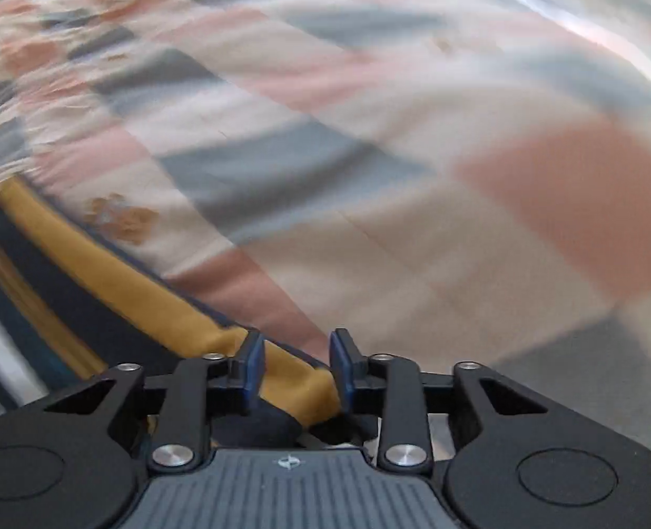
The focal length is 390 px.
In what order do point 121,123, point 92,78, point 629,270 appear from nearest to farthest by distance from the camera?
point 629,270
point 121,123
point 92,78

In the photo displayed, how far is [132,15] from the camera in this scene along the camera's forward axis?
23.44 inches

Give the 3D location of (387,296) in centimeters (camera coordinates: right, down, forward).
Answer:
(3.5, 1.8, 22.0)

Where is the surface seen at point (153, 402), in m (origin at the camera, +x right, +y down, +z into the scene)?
(-0.040, 0.033, 0.082)

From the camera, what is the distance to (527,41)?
13.58 inches

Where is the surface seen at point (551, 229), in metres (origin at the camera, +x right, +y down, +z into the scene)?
(0.134, -0.020, 0.205)

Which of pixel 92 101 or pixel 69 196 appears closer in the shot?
pixel 69 196

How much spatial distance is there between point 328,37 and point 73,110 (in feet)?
1.16

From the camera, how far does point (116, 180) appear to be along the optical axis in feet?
0.99

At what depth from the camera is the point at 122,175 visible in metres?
0.30

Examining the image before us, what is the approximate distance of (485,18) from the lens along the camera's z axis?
39.7 cm

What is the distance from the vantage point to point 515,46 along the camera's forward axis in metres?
0.34

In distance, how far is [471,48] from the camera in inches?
13.94

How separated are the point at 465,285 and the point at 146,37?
618 millimetres

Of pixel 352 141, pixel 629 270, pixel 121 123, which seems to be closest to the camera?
pixel 629 270

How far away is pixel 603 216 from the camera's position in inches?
7.74

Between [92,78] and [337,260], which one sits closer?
[337,260]

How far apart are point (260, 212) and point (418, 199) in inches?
4.04

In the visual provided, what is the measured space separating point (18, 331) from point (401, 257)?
284 millimetres

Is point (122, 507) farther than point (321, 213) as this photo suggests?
No

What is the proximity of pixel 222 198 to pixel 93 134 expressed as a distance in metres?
0.23

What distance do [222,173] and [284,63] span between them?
20.1cm

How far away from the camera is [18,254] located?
0.897ft
